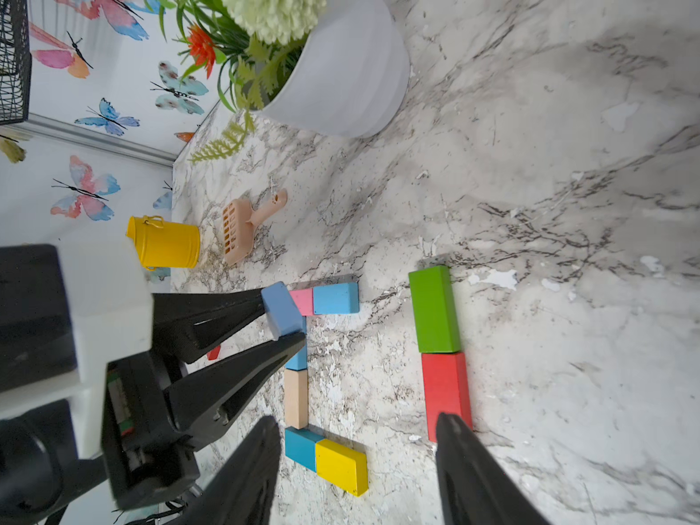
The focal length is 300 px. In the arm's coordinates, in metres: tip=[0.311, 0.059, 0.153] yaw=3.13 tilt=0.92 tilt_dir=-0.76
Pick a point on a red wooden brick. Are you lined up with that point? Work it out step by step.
Red wooden brick: at (447, 392)
Where the gripper would land if lowered straight down: (505, 364)
Gap right in the picture ≈ -0.035 m
Gap up in the picture ≈ -0.022 m
Picture right, in the arm's axes = (cos(yaw), sin(yaw)) = (cos(3.13), sin(3.13)) = (-1.000, 0.012)
Picture up, in the arm's axes = (-sin(yaw), cos(yaw)) = (-0.012, -1.000)
Move = gap right · picture right + gap up · picture up = -0.035 · (-1.000, 0.012) + (-0.022) · (-0.012, -1.000) = (0.035, 0.022) m
Goal = tip + move = (0.311, 0.059) + (0.035, 0.022) = (0.346, 0.081) m
Length of the move = √(0.035² + 0.022²) = 0.041 m
Lined up (within 0.02 m)? 0.041 ≥ 0.02, so no
